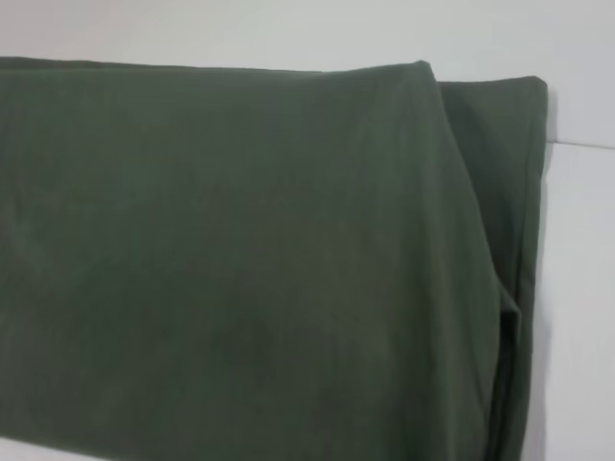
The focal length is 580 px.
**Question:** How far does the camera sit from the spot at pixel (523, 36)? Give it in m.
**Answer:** Around 0.351 m.

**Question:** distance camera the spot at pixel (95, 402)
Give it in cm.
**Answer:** About 23.5 cm.

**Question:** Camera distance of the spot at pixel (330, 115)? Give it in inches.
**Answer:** That's 12.6 in.

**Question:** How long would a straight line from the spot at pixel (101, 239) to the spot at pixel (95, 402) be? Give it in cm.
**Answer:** About 8.6 cm.

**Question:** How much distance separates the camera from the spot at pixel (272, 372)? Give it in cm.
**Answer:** The spot at pixel (272, 372) sits about 23.3 cm away.

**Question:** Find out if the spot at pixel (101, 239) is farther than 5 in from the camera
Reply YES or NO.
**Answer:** YES.

